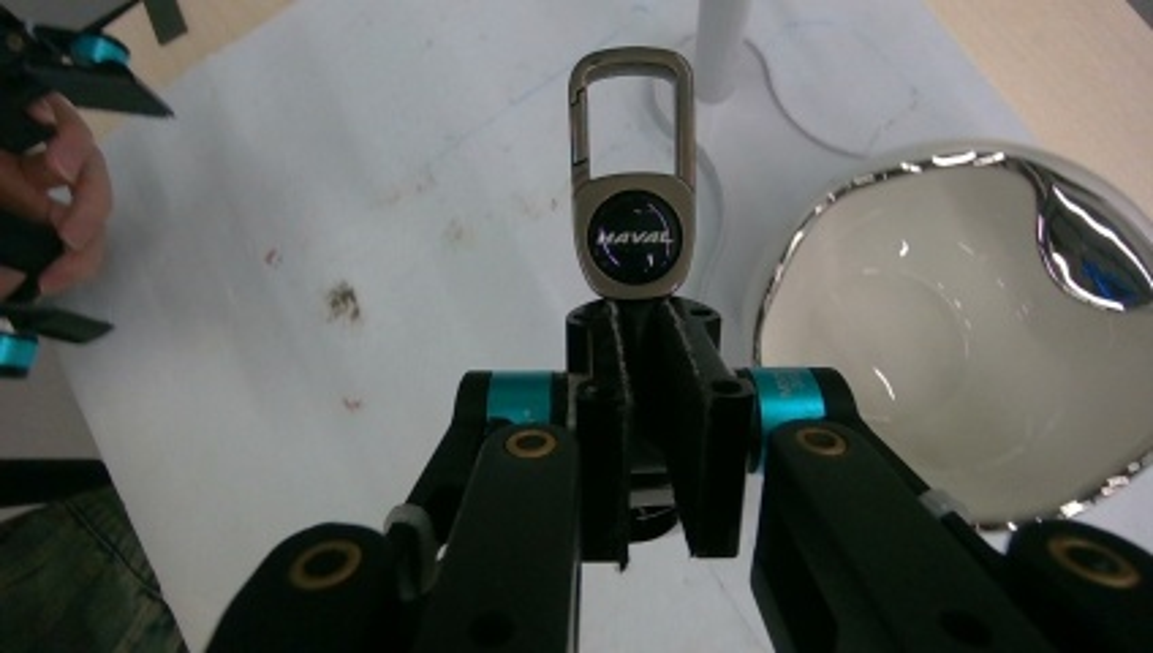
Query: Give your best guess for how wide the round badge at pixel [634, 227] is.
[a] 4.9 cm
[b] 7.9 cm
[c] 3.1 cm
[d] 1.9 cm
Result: [d]
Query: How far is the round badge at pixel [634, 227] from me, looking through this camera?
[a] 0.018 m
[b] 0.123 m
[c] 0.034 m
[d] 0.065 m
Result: [b]
